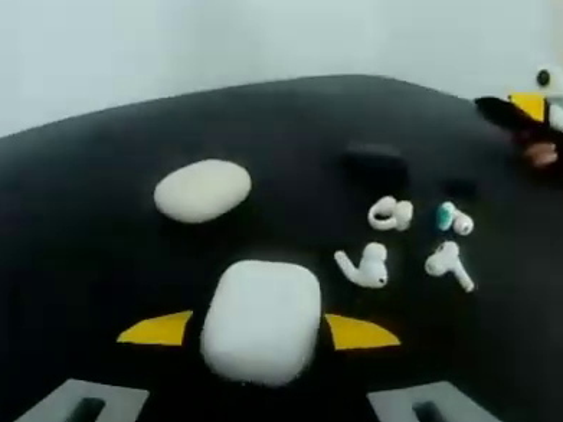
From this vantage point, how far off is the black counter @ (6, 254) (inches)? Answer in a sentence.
The black counter @ (6, 254) appears at a camera distance of 5.3 inches.
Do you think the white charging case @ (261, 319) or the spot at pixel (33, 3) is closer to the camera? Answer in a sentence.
Weighing the white charging case @ (261, 319) against the spot at pixel (33, 3) for camera distance, the nearer is the white charging case @ (261, 319).
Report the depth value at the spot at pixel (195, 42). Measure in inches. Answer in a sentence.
The depth at the spot at pixel (195, 42) is 18.8 inches.
